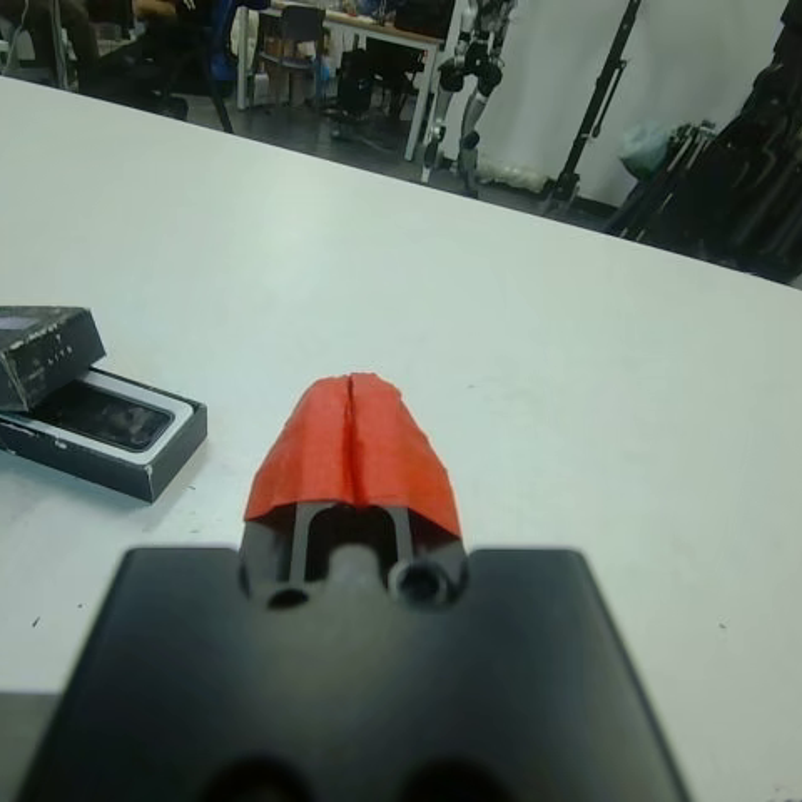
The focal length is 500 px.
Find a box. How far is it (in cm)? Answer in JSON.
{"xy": [47, 445], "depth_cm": 21.0}
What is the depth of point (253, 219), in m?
0.46
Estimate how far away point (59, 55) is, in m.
2.58
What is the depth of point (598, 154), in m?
2.84
